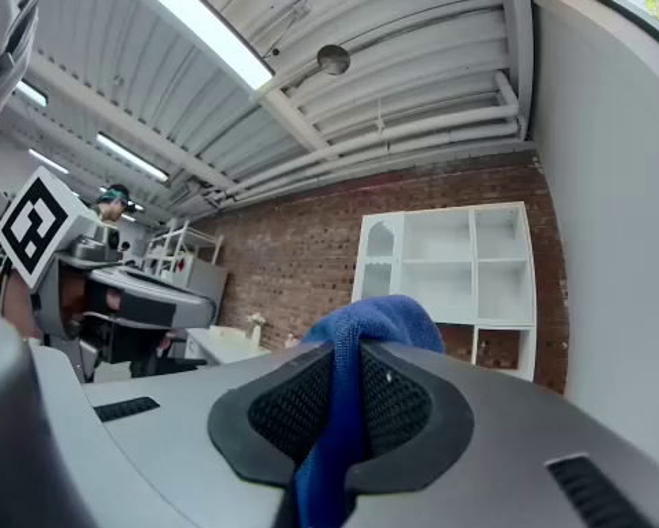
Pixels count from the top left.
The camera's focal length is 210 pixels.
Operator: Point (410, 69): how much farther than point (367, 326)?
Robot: 95.9 centimetres
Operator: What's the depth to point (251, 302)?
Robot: 238.5 centimetres
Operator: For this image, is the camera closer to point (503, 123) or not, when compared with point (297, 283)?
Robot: Yes
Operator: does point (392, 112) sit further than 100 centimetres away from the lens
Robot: Yes
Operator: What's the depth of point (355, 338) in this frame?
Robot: 10.2 centimetres
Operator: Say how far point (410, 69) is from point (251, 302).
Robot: 271.6 centimetres
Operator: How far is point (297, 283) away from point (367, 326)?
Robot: 197.0 centimetres
